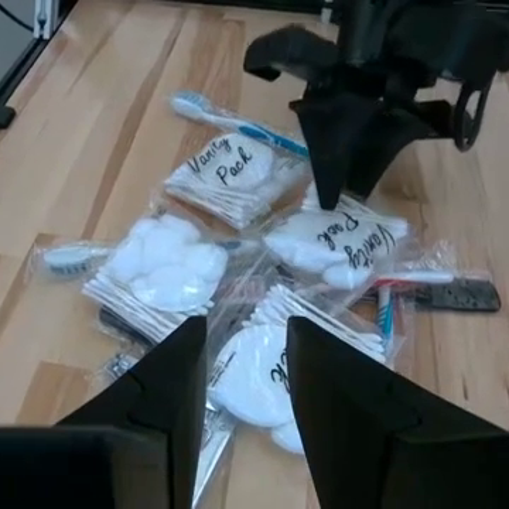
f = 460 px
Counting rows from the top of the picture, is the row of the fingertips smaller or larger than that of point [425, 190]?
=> The row number is larger for the fingertips.
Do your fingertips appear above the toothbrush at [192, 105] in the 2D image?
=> Nope.
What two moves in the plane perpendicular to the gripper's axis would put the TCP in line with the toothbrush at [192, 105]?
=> Go 2.2cm left and 3.8cm up.
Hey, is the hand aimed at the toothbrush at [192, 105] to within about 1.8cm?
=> nope
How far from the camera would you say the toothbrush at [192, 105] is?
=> Somewhere near 42.9cm.
